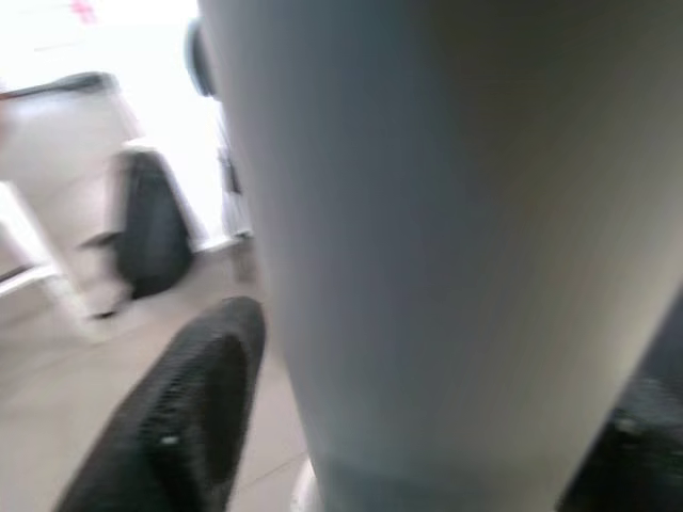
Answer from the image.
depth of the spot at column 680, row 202 2.1 in
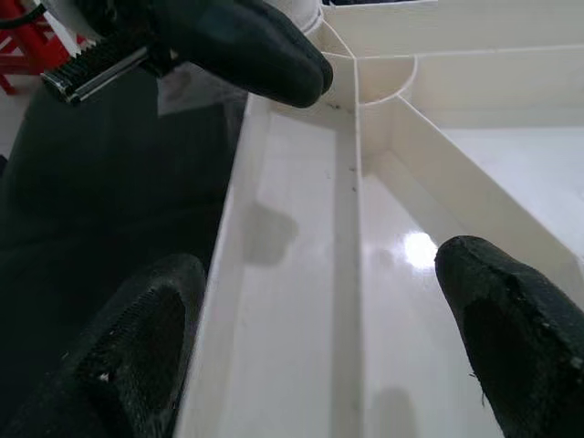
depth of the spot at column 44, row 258 9.7 in
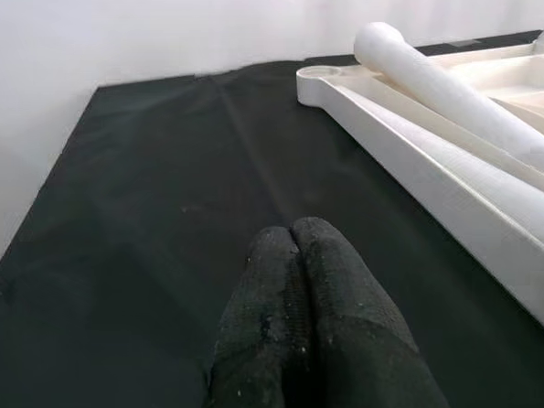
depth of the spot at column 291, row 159 13.6 in
